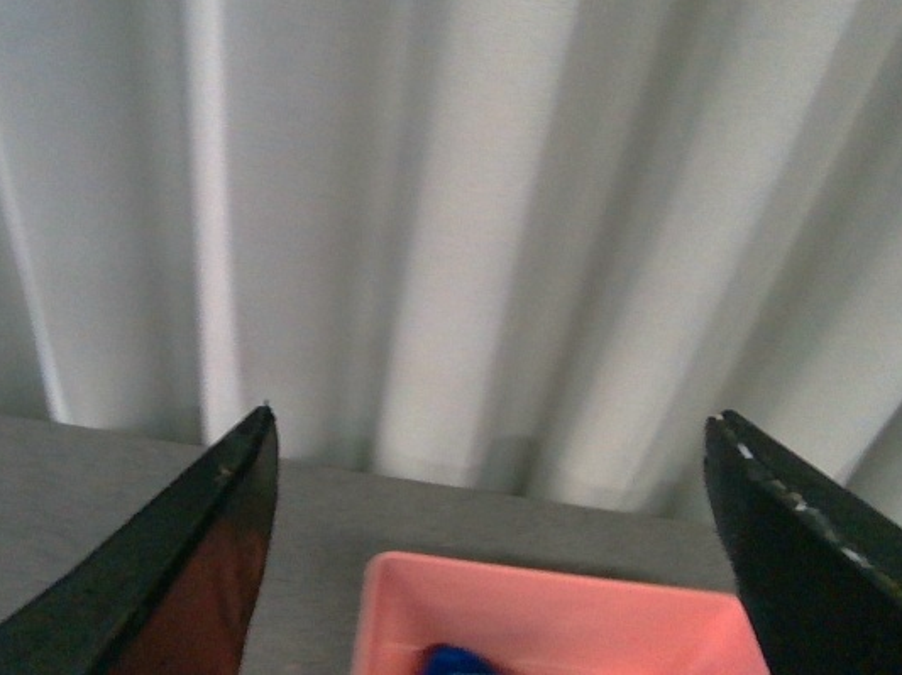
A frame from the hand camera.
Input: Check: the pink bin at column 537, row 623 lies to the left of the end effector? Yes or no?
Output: no
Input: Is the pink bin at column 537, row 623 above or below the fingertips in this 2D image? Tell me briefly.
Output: The pink bin at column 537, row 623 appears below the fingertips in the 2D image.
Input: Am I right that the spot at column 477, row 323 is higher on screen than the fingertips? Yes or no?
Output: Yes.
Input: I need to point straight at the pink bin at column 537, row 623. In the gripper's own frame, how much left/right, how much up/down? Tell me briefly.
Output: Shift 70 millimetres right and 367 millimetres down.
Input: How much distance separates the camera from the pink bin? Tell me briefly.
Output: About 461 millimetres from the camera.
